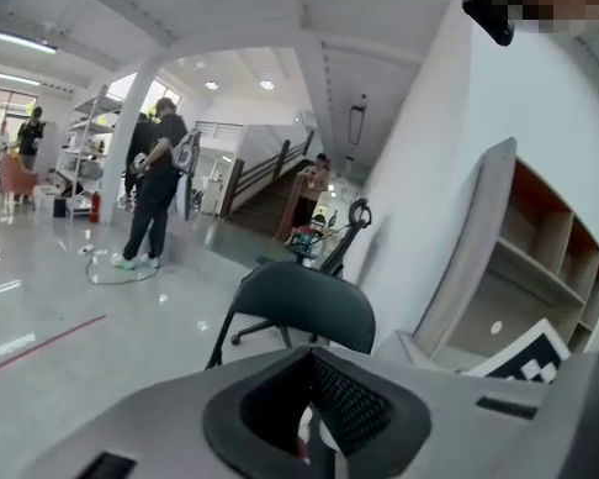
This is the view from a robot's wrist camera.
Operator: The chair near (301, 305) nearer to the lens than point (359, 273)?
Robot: yes
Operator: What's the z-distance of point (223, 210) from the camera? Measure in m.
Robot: 3.766 m, roughly.
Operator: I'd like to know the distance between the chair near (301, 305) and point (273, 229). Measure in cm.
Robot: Straight line: 342.1 cm.
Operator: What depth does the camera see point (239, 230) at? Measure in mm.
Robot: 3533 mm.
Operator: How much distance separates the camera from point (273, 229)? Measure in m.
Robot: The depth is 3.852 m.
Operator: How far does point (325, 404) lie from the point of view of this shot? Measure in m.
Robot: I'd say 0.075 m.
